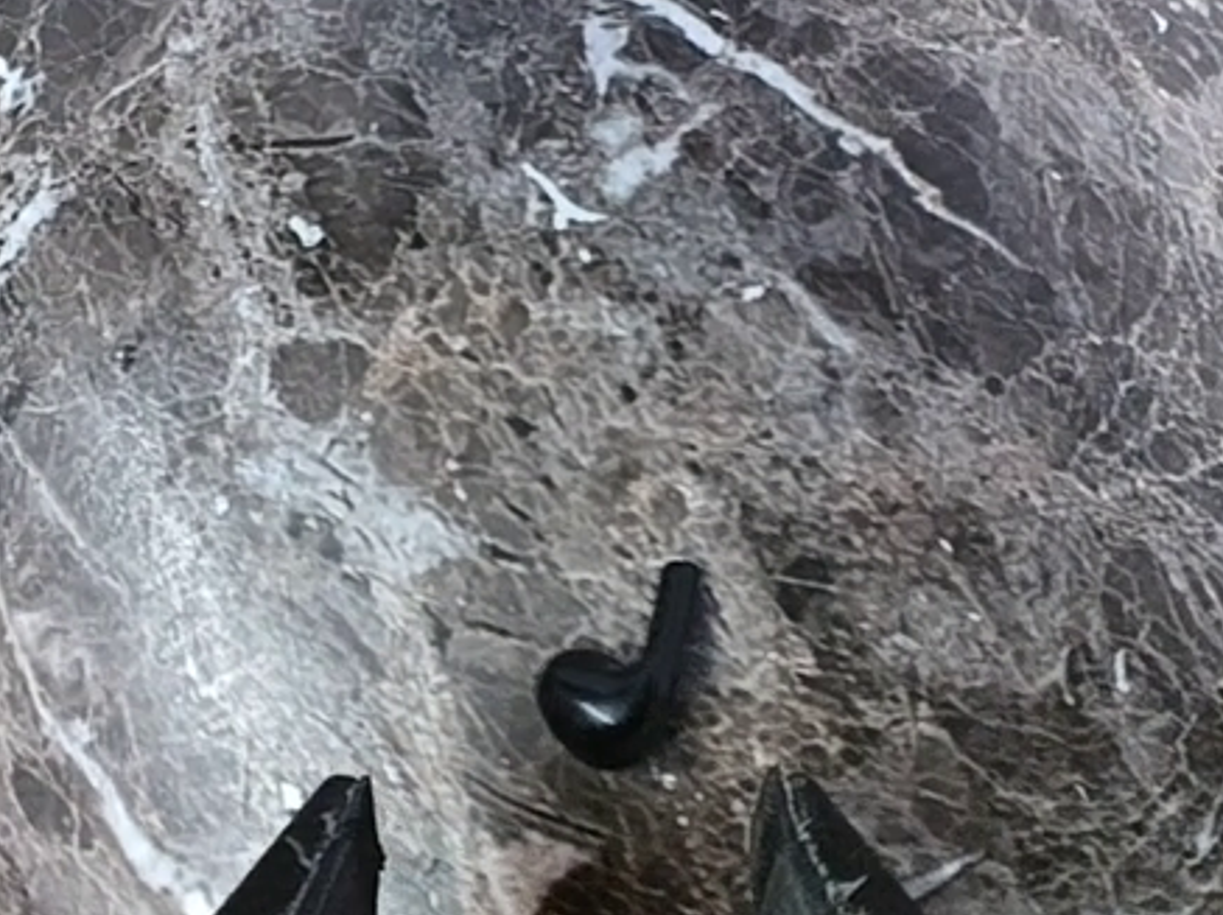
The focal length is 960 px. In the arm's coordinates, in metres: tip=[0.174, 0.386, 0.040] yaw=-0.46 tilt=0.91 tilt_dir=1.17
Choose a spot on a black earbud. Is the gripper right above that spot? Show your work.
Black earbud: at (608, 712)
Going straight down, the gripper lands at: (581, 812)
Offset right in the picture: about 0.004 m
Offset up in the picture: about 0.014 m
Picture right, in the arm's axes = (cos(yaw), sin(yaw)) = (cos(-0.46), sin(-0.46)) = (0.896, -0.444)
Picture up, in the arm's axes = (-sin(yaw), cos(yaw)) = (0.444, 0.896)
Move = offset right * picture right + offset up * picture up = 0.004 * (0.896, -0.444) + 0.014 * (0.444, 0.896) = (0.010, 0.011) m
Target = tip + move = (0.174, 0.386) + (0.010, 0.011) = (0.184, 0.397) m
Distance to move = sqrt(0.010^2 + 0.011^2) = 0.015 m
Lined up (within 0.02 m)? 0.015 < 0.02, so yes
